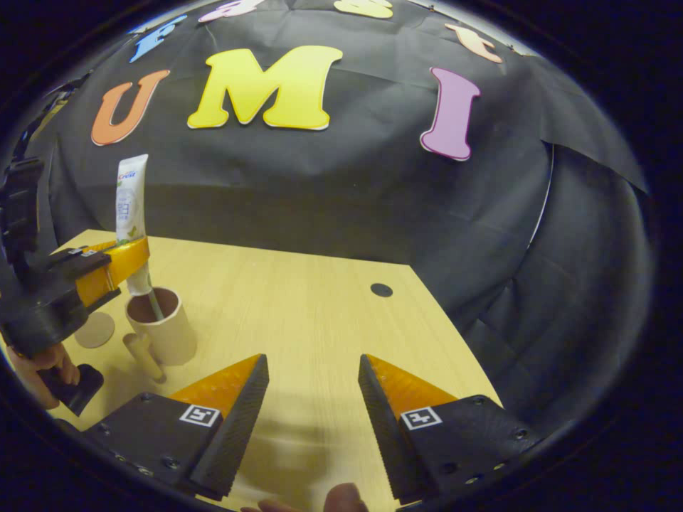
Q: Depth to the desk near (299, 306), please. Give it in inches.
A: About 16.3in.
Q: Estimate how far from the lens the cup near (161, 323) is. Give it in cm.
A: About 18.6cm.
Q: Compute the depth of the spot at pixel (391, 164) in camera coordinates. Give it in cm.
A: About 48.9cm.
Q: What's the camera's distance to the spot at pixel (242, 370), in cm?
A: About 11.0cm.
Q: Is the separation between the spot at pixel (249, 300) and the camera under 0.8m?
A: Yes.
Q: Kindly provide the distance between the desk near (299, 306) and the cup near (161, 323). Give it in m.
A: About 0.261m.
